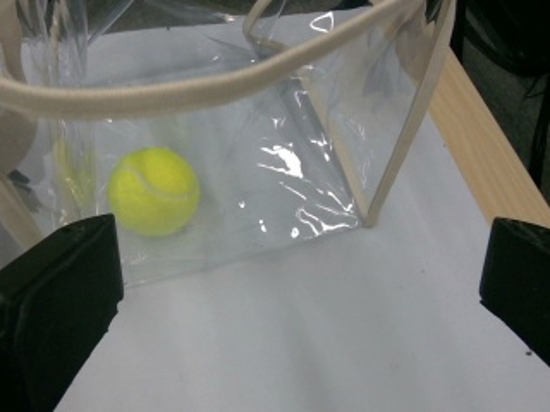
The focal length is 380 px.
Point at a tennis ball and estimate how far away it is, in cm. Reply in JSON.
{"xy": [152, 184], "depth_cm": 25.6}
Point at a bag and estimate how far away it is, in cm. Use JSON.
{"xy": [322, 103], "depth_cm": 38.1}
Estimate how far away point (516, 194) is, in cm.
39.4
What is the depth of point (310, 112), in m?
0.378
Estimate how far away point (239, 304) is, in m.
0.294
